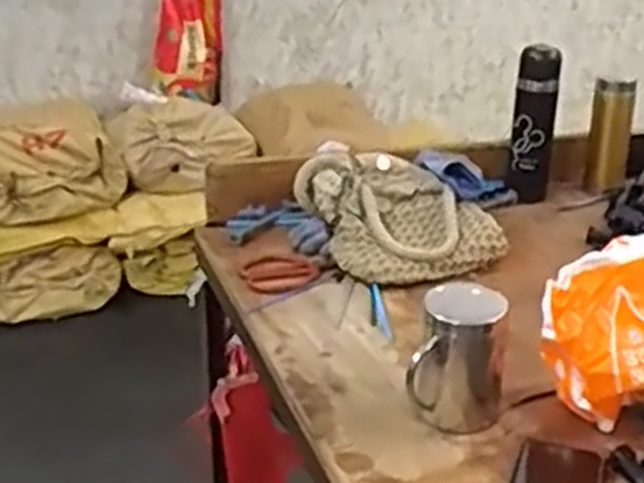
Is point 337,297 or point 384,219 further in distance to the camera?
point 384,219

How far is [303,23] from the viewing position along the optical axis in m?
2.619

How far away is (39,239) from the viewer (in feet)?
7.609

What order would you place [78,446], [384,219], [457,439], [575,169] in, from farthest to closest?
[78,446] > [575,169] > [384,219] > [457,439]

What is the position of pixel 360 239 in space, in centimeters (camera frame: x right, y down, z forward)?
(4.8, -0.3, 109.7)

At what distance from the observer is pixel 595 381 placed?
785 mm

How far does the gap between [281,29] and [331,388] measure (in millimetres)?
1821

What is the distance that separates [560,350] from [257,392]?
0.557 metres

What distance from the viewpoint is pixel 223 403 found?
1.224 m

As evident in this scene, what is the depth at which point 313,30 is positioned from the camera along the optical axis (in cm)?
266.4

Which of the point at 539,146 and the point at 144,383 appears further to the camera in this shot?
the point at 144,383

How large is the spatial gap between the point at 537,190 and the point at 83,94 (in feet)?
6.203

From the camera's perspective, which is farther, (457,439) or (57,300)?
(57,300)

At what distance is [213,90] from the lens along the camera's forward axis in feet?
8.849

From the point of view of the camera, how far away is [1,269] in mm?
2314

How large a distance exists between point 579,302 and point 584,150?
2.158 ft

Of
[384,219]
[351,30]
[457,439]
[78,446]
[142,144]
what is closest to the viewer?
[457,439]

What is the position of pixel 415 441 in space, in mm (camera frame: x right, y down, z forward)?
(85, 182, 822)

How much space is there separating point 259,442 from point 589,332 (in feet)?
2.051

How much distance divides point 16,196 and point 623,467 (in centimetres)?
182.1

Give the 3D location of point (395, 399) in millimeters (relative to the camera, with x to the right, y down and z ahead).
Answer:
(72, 153, 877)

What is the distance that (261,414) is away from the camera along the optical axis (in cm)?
125.0

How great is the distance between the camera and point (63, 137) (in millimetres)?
2252
